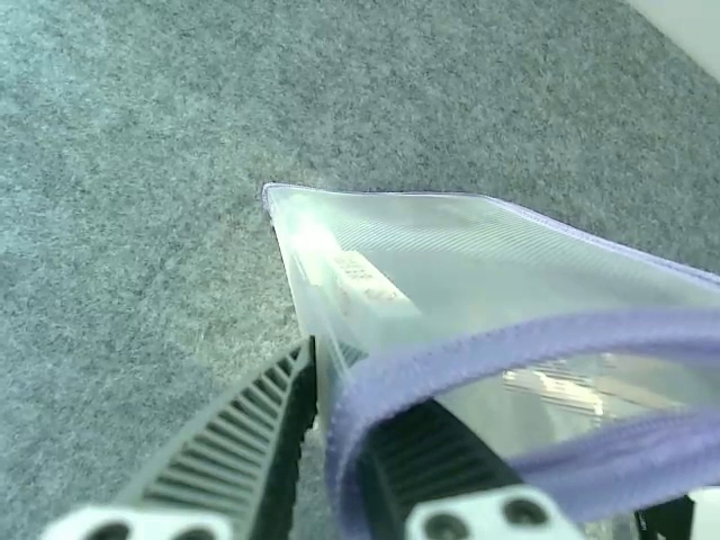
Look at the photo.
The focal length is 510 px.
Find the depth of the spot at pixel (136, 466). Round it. 0.25 metres.
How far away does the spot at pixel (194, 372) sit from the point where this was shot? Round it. 0.26 metres.
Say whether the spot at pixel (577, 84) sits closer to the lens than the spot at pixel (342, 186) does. No.
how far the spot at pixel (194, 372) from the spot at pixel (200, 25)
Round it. 0.19 metres.
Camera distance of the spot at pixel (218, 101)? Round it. 0.28 metres.
